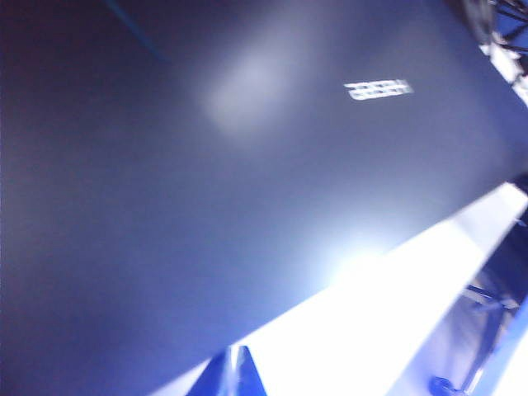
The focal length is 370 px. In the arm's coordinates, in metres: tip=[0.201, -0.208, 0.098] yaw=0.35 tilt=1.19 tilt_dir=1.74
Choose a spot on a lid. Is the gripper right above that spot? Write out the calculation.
Lid: at (206, 181)
Spot straight below the gripper: (234, 349)
Error right in the image ~ -0.015 m
Error up in the image ~ 0.046 m
Image right, in the arm's axes = (cos(yaw), sin(yaw)) = (cos(0.35), sin(0.35)) = (0.939, 0.343)
Image up, in the arm's axes = (-sin(yaw), cos(yaw)) = (-0.343, 0.939)
Move = error right * image right + error up * image up = -0.015 * (0.939, 0.343) + 0.046 * (-0.343, 0.939) = (-0.030, 0.038) m
Target = tip + move = (0.201, -0.208) + (-0.030, 0.038) = (0.171, -0.170) m
Length of the move = sqrt((-0.030)**2 + 0.038**2) = 0.048 m
Lined up (within 0.02 m)? 0.048 >= 0.02, so no
